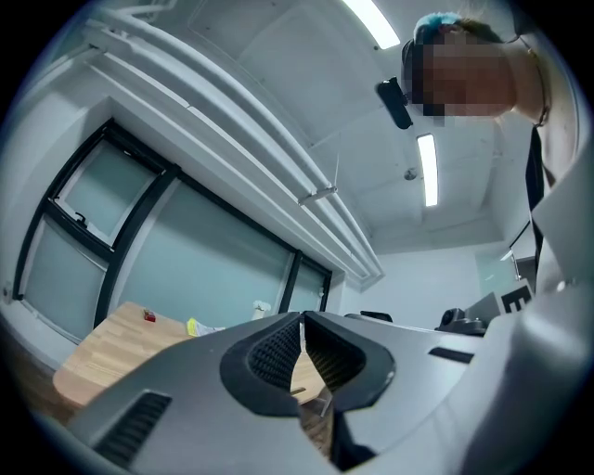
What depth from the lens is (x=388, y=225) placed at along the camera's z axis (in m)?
3.002

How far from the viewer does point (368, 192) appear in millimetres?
2346

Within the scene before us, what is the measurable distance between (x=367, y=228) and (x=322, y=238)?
1887mm

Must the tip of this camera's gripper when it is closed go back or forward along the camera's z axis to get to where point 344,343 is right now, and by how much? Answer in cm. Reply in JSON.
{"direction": "back", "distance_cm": 5.2}

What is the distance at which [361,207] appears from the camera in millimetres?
2710

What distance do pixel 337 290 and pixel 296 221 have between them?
53.37 inches

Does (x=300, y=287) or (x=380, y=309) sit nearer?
(x=300, y=287)

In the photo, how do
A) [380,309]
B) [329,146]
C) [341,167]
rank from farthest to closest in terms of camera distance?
1. [380,309]
2. [341,167]
3. [329,146]

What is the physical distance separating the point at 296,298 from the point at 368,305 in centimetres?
170.2

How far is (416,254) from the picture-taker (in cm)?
234.9

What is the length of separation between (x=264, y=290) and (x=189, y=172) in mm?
1353

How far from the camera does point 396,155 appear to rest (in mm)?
1613

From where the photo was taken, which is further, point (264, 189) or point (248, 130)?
point (264, 189)

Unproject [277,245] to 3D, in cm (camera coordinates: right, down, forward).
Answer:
(-25.0, 7.4, 168.7)

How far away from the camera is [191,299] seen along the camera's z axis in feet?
3.015

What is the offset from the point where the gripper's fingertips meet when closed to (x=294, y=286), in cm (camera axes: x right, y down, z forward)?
(-5.8, 56.0, 166.0)

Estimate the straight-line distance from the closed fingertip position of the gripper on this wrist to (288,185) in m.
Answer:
1.146

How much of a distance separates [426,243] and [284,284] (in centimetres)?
293.6

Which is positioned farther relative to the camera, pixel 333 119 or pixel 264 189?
pixel 333 119

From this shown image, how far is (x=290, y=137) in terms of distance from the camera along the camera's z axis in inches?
30.96

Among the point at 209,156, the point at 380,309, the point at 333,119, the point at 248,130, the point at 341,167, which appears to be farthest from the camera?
the point at 380,309

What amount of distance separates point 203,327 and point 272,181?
120.3 centimetres

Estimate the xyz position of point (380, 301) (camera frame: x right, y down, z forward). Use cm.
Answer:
(160.2, 123.4, 238.6)

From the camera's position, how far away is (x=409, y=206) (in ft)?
7.660

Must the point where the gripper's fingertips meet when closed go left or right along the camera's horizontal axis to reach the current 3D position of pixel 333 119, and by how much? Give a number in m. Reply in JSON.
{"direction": "right", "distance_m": 0.442}

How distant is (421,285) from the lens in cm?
203.0

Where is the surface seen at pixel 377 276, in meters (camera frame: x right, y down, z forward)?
(1.661, 0.795, 2.670)
